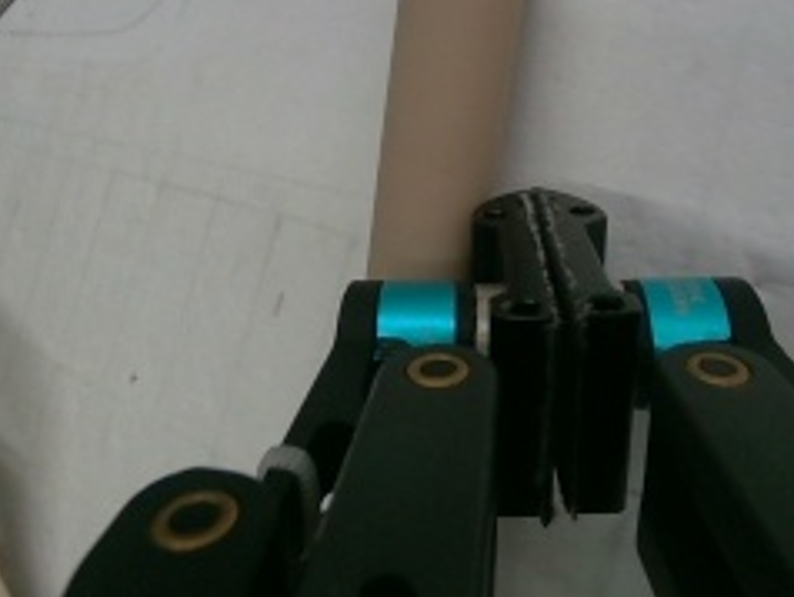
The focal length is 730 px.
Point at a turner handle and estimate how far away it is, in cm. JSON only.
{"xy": [452, 41], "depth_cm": 11.2}
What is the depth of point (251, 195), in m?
0.143
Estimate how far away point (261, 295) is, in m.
0.137
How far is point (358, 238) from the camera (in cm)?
12.9
